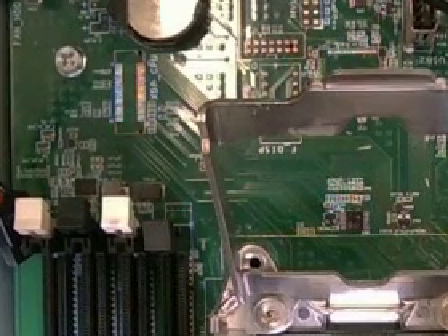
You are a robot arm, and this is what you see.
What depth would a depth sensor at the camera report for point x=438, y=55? That's 15.8 cm.
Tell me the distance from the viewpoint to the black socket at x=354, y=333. 14.9 cm.
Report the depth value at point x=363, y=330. Roughly 14.8 cm from the viewpoint.
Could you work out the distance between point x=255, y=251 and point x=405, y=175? That's roughly 4.3 cm.
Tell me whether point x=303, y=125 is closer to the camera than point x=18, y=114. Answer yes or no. yes
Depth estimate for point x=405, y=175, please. I'd say 15.6 cm.
